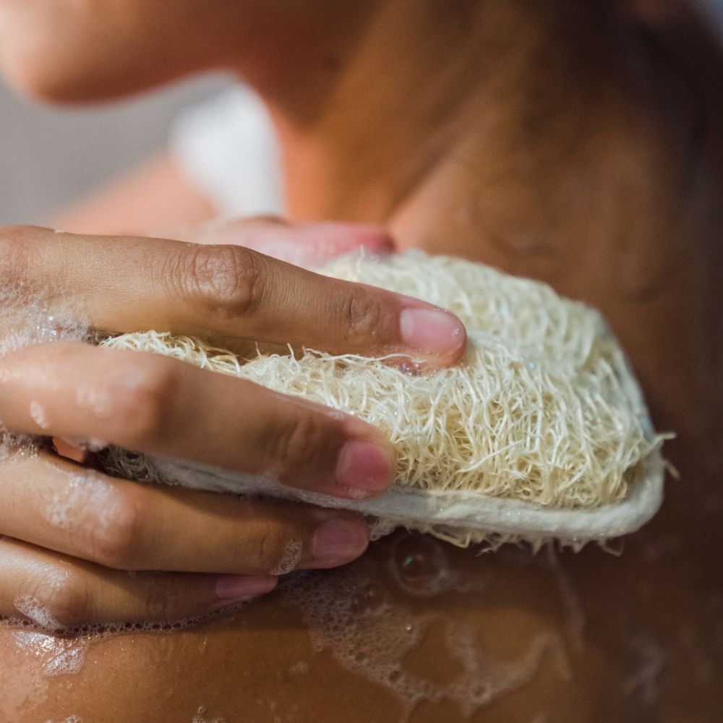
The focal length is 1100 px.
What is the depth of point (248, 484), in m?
0.217
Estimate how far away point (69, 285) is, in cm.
22.2
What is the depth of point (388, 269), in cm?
26.0
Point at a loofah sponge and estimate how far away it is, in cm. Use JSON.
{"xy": [468, 416], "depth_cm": 22.9}
